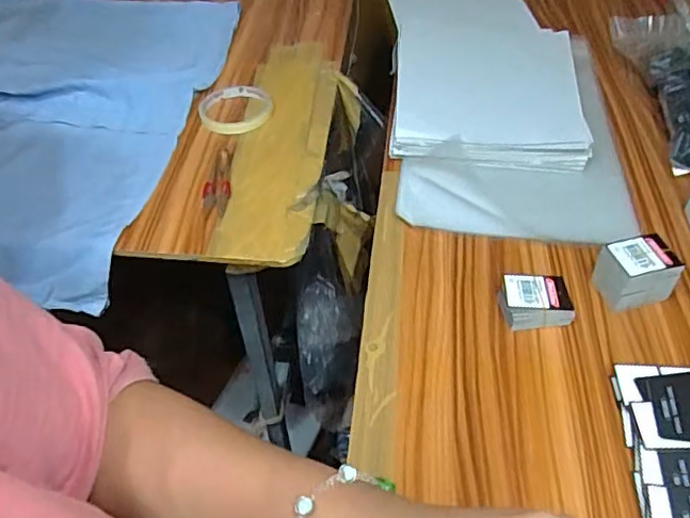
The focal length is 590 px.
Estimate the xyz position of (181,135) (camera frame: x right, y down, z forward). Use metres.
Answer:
(-0.190, -0.143, 0.688)

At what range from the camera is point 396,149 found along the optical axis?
0.642 m

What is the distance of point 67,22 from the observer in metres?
0.884

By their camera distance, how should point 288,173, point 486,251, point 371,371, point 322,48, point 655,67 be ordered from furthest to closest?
1. point 322,48
2. point 655,67
3. point 288,173
4. point 486,251
5. point 371,371

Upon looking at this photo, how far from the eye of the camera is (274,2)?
3.145 feet

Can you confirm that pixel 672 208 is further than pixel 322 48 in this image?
No

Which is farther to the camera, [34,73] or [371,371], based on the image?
[34,73]

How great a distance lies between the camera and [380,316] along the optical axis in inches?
19.93

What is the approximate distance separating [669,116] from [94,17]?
2.606ft

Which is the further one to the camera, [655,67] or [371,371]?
[655,67]

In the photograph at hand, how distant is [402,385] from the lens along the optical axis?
46.1cm

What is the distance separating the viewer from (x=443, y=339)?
490 millimetres

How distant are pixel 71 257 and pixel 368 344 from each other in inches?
11.79

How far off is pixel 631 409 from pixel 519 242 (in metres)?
0.183

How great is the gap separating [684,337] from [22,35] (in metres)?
0.928

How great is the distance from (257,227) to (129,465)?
1.033 ft

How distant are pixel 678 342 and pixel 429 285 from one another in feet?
0.698

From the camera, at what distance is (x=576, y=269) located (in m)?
0.534

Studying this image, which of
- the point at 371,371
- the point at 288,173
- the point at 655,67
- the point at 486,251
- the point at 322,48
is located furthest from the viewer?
the point at 322,48

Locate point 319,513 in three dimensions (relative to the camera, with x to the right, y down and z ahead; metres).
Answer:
(-0.010, 0.101, 0.235)

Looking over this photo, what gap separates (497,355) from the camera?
0.484m

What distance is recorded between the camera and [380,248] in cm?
56.6

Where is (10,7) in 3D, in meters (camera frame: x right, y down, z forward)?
(-0.512, -0.384, 0.905)
